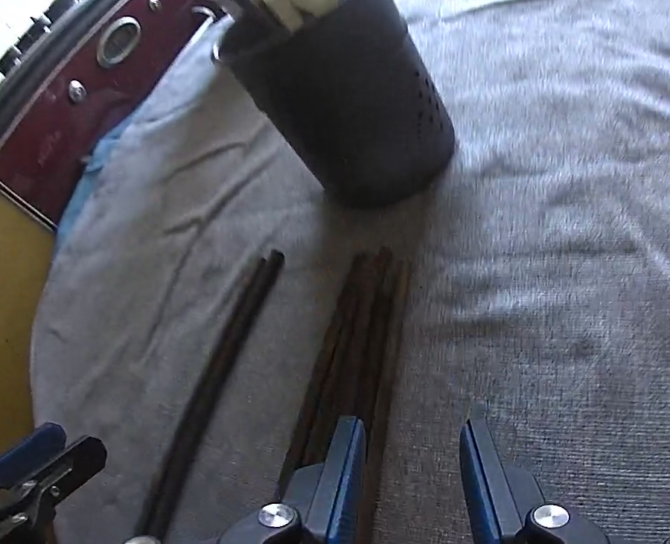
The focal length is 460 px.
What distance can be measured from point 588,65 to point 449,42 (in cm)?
10.3

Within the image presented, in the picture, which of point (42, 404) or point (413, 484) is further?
point (42, 404)

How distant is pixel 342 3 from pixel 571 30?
17.4 cm

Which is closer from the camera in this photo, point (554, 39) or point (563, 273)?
point (563, 273)

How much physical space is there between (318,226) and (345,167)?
0.143 feet

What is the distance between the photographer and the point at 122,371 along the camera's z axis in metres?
0.269

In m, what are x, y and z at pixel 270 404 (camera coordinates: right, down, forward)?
(-0.030, 0.058, 0.196)

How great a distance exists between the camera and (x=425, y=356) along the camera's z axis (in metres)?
0.170

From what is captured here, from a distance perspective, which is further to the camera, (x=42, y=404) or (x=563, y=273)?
(x=42, y=404)

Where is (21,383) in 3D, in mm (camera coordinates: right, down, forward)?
(-361, 113, 418)

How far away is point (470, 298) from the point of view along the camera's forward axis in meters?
0.173

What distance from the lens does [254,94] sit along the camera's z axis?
17.9 cm

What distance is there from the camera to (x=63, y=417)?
0.943ft

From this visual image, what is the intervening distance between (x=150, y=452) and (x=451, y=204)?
201 mm

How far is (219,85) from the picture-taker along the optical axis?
0.430m

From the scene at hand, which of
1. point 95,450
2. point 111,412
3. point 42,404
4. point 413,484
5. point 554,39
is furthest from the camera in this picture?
point 42,404

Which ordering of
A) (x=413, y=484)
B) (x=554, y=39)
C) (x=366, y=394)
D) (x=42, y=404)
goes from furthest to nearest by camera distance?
(x=42, y=404) → (x=554, y=39) → (x=366, y=394) → (x=413, y=484)

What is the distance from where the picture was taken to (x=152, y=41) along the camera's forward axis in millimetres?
645

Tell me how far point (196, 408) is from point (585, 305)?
183 millimetres

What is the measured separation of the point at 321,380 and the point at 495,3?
0.289 m

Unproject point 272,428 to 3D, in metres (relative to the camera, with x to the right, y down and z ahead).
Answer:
(-0.028, 0.067, 0.189)

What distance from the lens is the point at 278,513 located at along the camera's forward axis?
0.077 m

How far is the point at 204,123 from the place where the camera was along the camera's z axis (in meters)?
0.394
